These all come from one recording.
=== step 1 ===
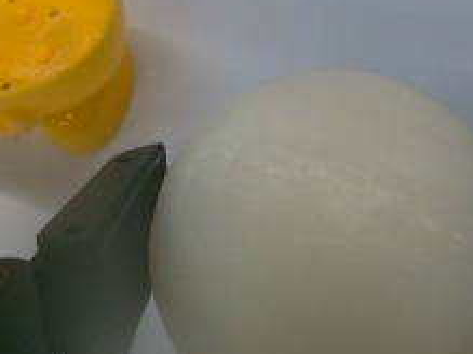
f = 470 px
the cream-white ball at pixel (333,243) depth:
6.7 centimetres.
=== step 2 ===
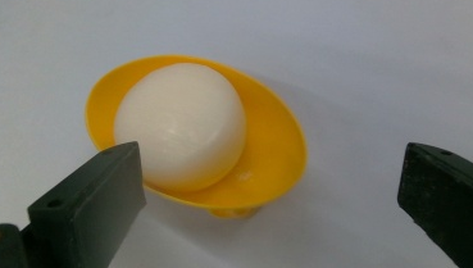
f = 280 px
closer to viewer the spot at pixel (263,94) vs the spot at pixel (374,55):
The spot at pixel (263,94).
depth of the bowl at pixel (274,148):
15.8 centimetres.
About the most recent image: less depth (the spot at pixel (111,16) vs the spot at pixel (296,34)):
The spot at pixel (296,34).
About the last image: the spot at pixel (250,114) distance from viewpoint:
16.6 centimetres.
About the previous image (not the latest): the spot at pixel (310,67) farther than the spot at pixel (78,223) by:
9.6 centimetres.
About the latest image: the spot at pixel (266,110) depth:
16.3 centimetres.
